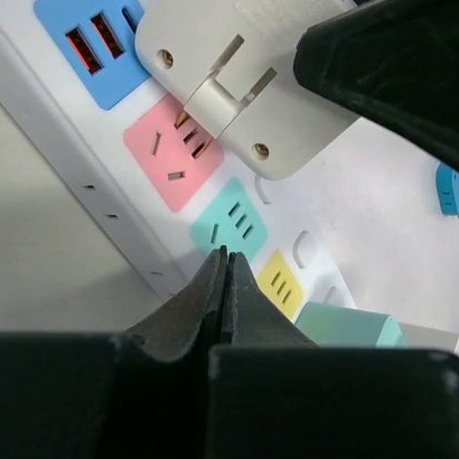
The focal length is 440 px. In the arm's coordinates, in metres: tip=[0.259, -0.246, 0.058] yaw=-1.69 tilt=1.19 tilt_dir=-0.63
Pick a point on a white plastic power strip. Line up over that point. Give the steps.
White plastic power strip: pixel (40, 15)
Where the gripper would land: (194, 258)
Offset right in the picture: about -0.060 m
Offset up in the picture: about 0.067 m
Picture right, in the arm's axes = (cos(yaw), sin(yaw)) = (cos(-1.69), sin(-1.69)) = (-0.119, -0.993)
Picture up, in the arm's axes = (-sin(yaw), cos(yaw)) = (0.993, -0.119)
Move = offset right * picture right + offset up * picture up = -0.060 * (-0.119, -0.993) + 0.067 * (0.993, -0.119) = (0.074, 0.052) m
Goal = tip + move = (0.259, -0.246) + (0.074, 0.052) = (0.333, -0.194) m
Length of the move = sqrt(0.074^2 + 0.052^2) = 0.090 m
Lined up to begin with (within 0.02 m)? 0.090 >= 0.02, so no
